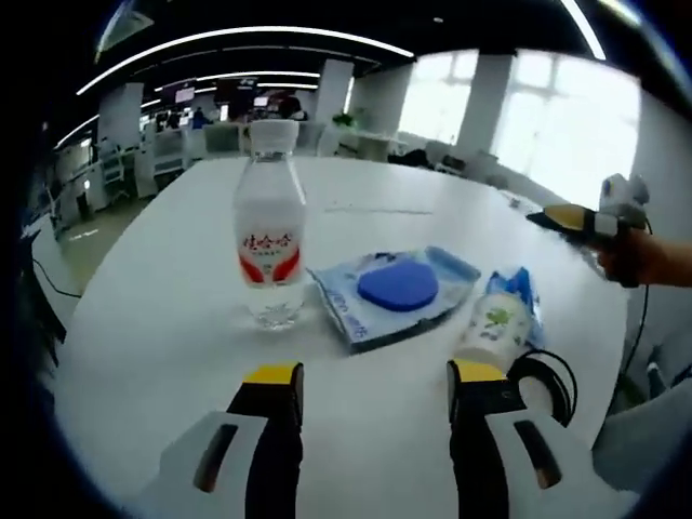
How far does the camera sit from the spot at (526, 235)? Roughly is fine. Say it as you would aloud. twenty-five inches
Can you tell how far the small white bottle seen at (495, 323) is from the camera? Roughly is fine. Say it as you would aloud. seven inches
How far away does the blue pouch seen at (395, 290) sit from the point where this was shot? Roughly is fine. Say it as you would aloud. ten inches
What's the 3D distance the spot at (382, 154) to the small white bottle seen at (495, 323)? Roughly is fine. Say it as you would aloud. one hundred twenty-four inches
camera to the spot at (382, 154) distance pls
Roughly is fine. Say it as you would aloud. one hundred fourteen inches
